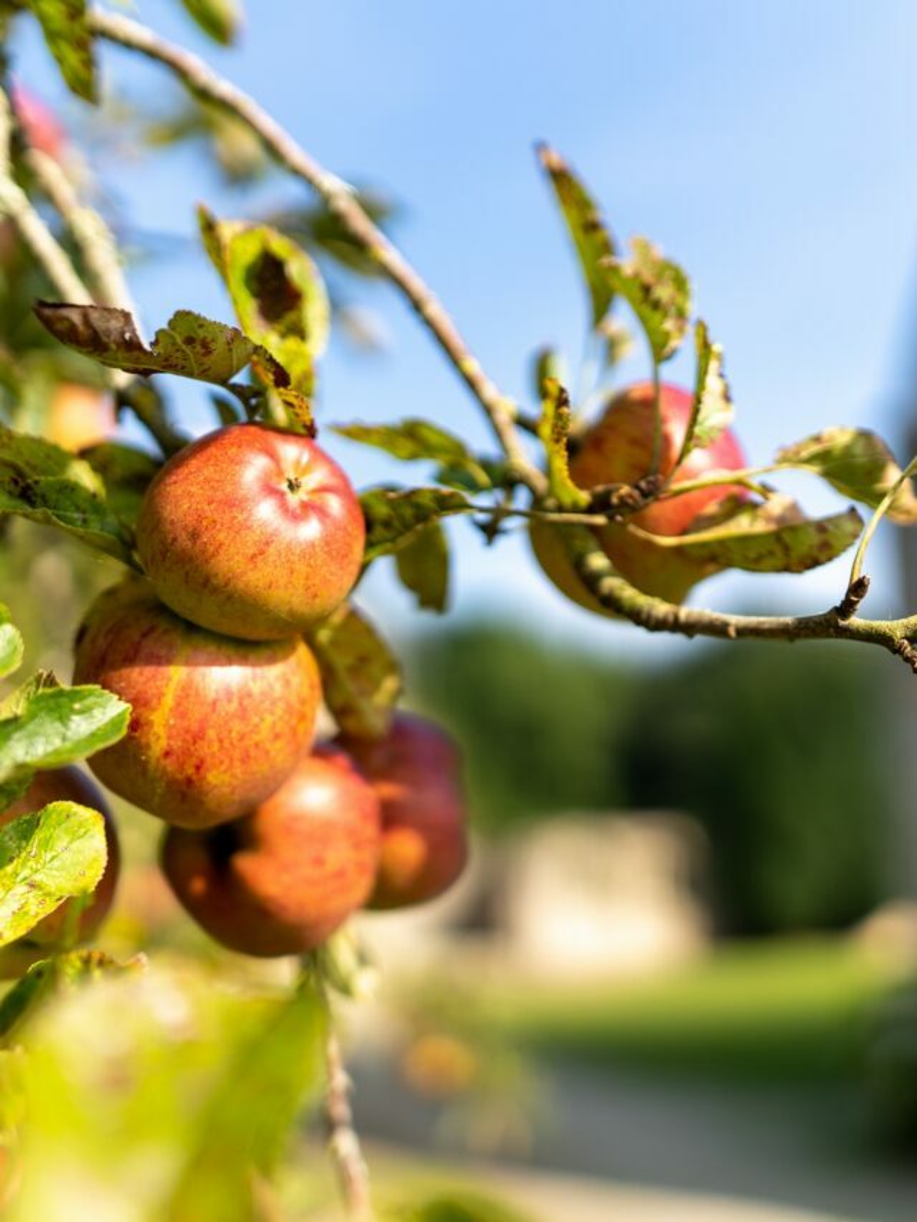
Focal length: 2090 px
How far does the thin twig located at [343, 212] lie from the point of view of this shot? Round it. Spell it out. Answer: seventy centimetres
Which of these is closer to the viewer: point [66, 735] or the leaf with brown spot located at [764, 539]? Answer: point [66, 735]
Tell me the distance from the viewpoint to the green leaf located at [166, 347]. Round it. Spell it out. Answer: fifty-five centimetres
Tell me the distance from the viewpoint to the small unripe apple located at [194, 708]. Round it. Spell it out. Answer: fifty-seven centimetres
Give the depth of point [323, 573] relative to the camera. Round it. Spell it out. Answer: fifty-six centimetres
